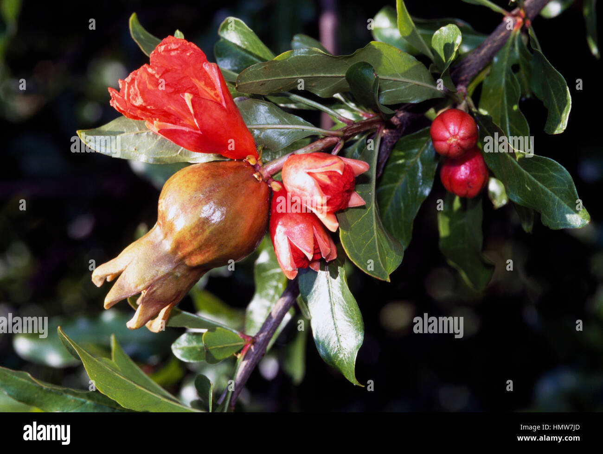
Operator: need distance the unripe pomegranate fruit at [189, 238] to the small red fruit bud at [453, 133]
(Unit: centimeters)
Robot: Roughly 9.1 centimetres
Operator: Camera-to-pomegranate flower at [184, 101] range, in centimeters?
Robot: Roughly 23.2 centimetres
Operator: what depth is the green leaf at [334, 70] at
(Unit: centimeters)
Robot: Roughly 25.6 centimetres
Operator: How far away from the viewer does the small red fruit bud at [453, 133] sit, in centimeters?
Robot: Roughly 25.4 centimetres
